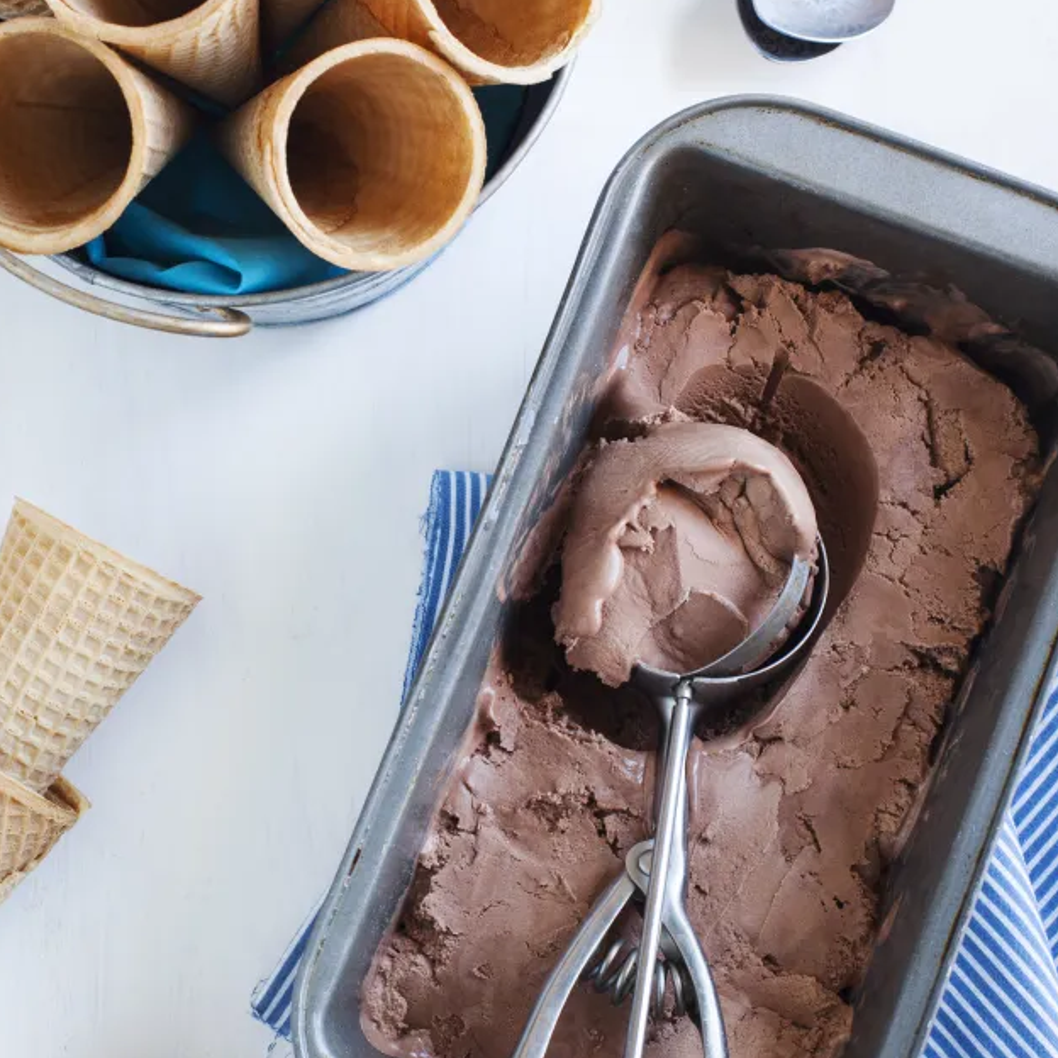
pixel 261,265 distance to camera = 45.5 cm
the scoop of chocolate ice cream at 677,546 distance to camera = 45.1 cm
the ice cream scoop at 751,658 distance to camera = 45.5 cm
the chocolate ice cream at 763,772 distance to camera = 45.8 cm
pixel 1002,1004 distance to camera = 48.4 cm
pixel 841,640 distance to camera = 45.9 cm
